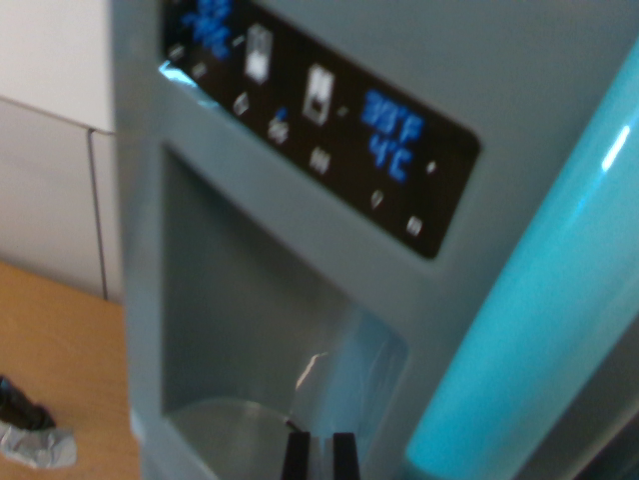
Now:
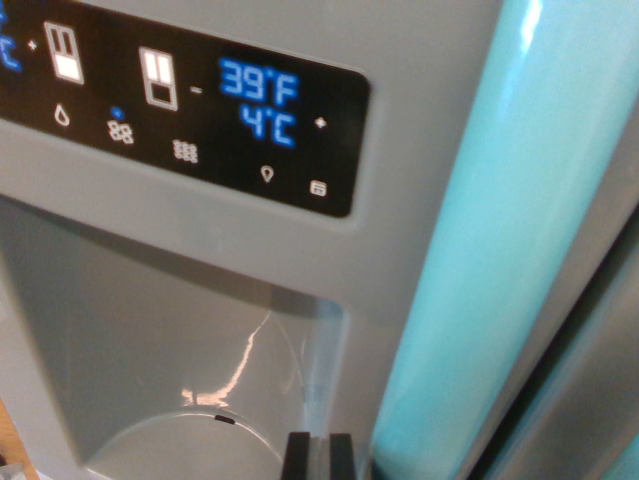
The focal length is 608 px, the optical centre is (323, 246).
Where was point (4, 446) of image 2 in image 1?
[59, 411]
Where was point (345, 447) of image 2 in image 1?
on the gripper
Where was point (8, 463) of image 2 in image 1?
[62, 427]
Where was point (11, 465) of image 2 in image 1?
[65, 429]
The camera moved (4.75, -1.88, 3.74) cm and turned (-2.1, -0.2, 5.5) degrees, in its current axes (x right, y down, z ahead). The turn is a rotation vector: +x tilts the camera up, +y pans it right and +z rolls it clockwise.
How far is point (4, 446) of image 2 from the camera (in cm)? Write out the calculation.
In image 1: (59, 411)
Lens distortion: small
Without the rotation = (59, 411) rotated by (2.1, 0.2, -5.5) degrees = (80, 411)
Disparity in x = 80 - 4 = 76 px
Pixels from centre = 80 - 323 = -243 px
Depth = (focal length * move right - pixels from centre * move ahead) / disparity = (608 * 4.75 - (-243) * 3.74) / 76 = (2888 - (-908.82)) / 76 = 3796.82 / 76 = 50.0 cm
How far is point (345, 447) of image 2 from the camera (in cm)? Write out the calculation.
In image 1: it moves with the camera, so can't triangulate
Depth: about 13.7 cm
